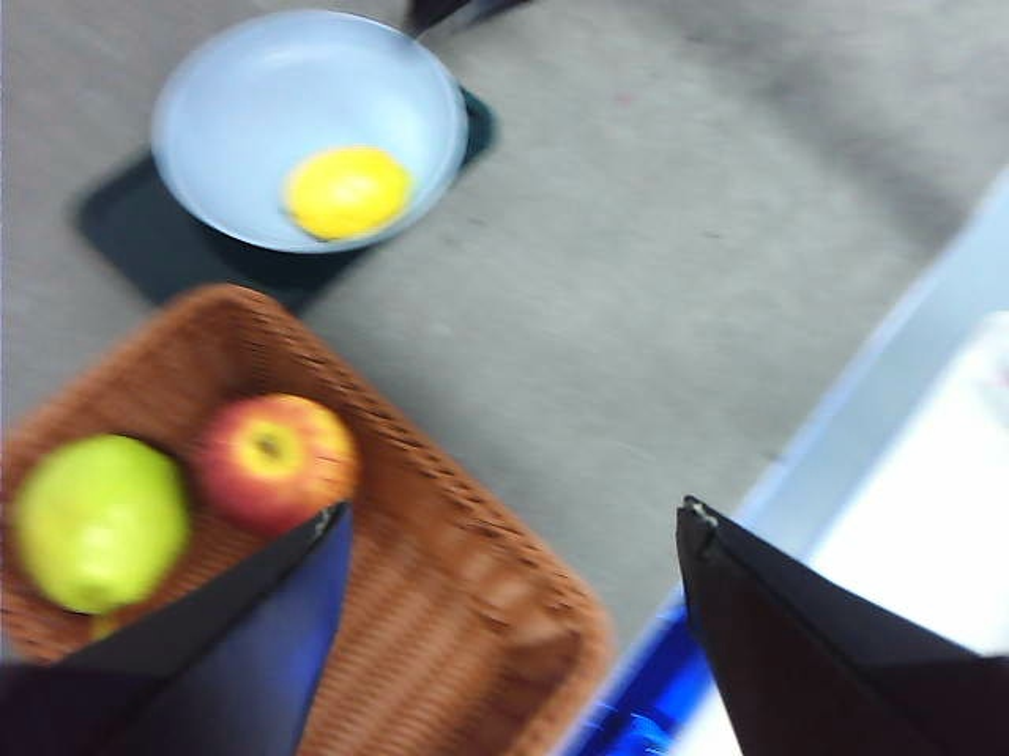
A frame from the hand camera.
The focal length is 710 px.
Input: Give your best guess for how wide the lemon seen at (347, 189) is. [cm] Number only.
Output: 5.6
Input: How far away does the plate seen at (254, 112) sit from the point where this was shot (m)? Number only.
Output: 0.531
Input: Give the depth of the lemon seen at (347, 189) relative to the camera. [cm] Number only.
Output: 44.3
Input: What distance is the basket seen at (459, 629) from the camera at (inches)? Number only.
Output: 15.3
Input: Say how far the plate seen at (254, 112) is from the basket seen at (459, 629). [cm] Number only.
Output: 39.7
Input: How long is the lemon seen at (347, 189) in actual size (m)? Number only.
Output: 0.081
